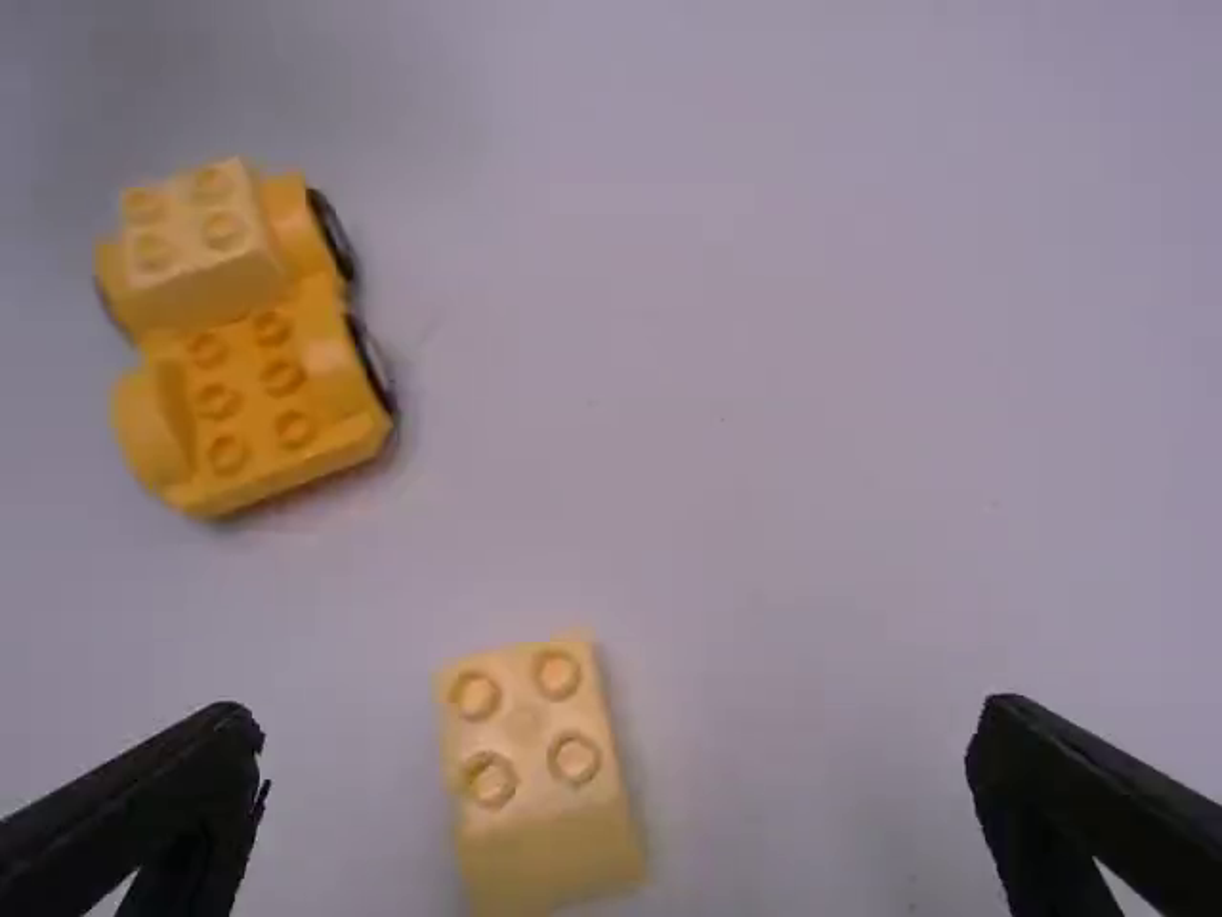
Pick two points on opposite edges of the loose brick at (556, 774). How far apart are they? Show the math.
Actual span ≈ 3.2 cm
Endpoints: (454, 798), (621, 759)
Span in pixels = sqrt((621 - 454)^2 + (798 - 759)^2) = 171 px
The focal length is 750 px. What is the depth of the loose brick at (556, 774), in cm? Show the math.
Depth = focal length * actual span / span in pixels = 750 * 3.2 / 171 = 14.0 cm
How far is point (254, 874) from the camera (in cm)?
15.2
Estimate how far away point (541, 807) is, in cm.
13.7
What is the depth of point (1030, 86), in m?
0.245
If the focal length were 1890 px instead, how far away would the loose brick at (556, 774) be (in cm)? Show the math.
Depth = focal length * actual span / span in pixels = 1890 * 3.2 / 171 = 35.4 cm
